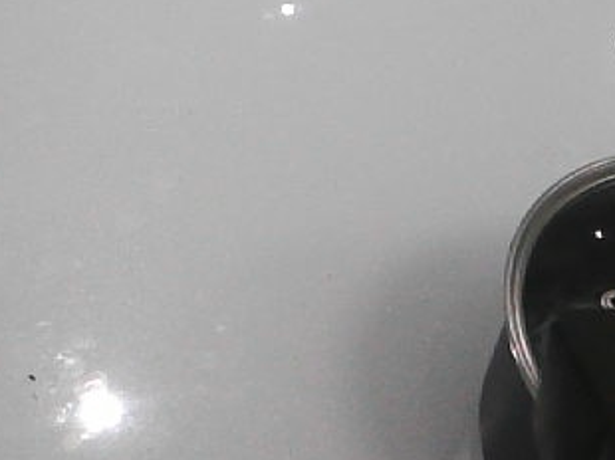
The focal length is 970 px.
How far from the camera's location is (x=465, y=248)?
47.3 cm

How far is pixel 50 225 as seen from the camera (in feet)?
1.525

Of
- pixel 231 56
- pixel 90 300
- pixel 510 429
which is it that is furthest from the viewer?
pixel 231 56

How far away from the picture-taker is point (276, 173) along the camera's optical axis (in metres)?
0.498

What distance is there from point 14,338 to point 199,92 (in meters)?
0.178

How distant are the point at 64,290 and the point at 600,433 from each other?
14.71 inches

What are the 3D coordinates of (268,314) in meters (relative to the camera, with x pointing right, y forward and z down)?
(-0.017, 0.441, 0.037)

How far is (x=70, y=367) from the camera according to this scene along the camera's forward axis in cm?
41.6

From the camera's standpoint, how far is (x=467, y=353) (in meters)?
0.433

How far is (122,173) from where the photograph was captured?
0.490 meters

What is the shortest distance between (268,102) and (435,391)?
0.193 metres

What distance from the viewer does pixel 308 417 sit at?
0.409 metres

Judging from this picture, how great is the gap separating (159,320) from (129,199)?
74 mm

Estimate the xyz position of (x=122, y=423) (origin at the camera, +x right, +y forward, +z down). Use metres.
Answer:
(-0.075, 0.401, 0.078)

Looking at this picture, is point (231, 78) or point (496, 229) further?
point (231, 78)

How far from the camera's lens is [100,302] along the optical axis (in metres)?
0.439

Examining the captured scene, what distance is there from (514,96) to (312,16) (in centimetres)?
13.1

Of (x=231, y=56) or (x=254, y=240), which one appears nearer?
(x=254, y=240)

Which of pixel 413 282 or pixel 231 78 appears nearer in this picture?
pixel 413 282

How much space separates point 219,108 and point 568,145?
18.8cm

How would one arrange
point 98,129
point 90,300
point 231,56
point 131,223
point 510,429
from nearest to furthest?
point 510,429
point 90,300
point 131,223
point 98,129
point 231,56

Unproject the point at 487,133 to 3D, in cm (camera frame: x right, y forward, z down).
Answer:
(9.7, 52.8, -5.2)

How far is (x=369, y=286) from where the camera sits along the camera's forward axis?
45.4 centimetres
